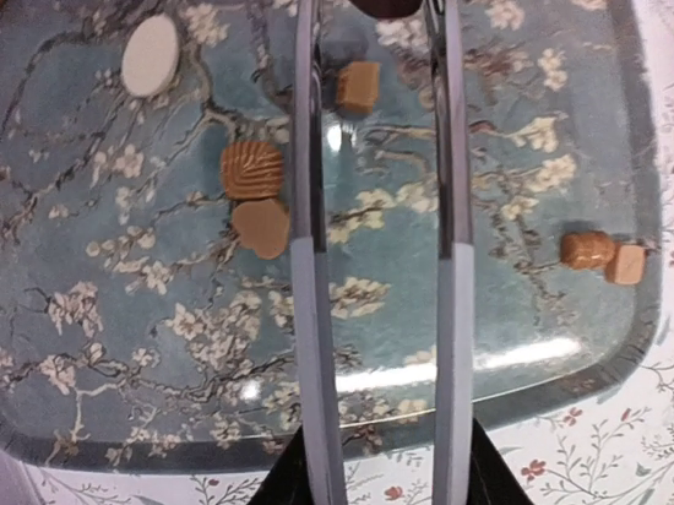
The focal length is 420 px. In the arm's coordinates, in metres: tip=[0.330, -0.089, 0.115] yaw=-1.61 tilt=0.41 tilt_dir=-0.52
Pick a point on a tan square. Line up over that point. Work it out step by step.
Tan square: pixel (358, 83)
Where the gripper would land: (345, 312)
Error right in the image: about 0.004 m
Error up in the image: about 0.105 m
Image right, in the arm's axes = (cos(yaw), sin(yaw)) = (cos(-1.61), sin(-1.61)) = (-0.039, -0.999)
Image up, in the arm's axes = (-sin(yaw), cos(yaw)) = (0.999, -0.039)
Move = error right * image right + error up * image up = 0.004 * (-0.039, -0.999) + 0.105 * (0.999, -0.039) = (0.105, -0.008) m
Target = tip + move = (0.330, -0.089) + (0.105, -0.008) = (0.435, -0.097) m
Length of the move = sqrt(0.105^2 + (-0.008)^2) = 0.105 m
Lined up before moving (within 0.02 m)? 0.105 >= 0.02, so no
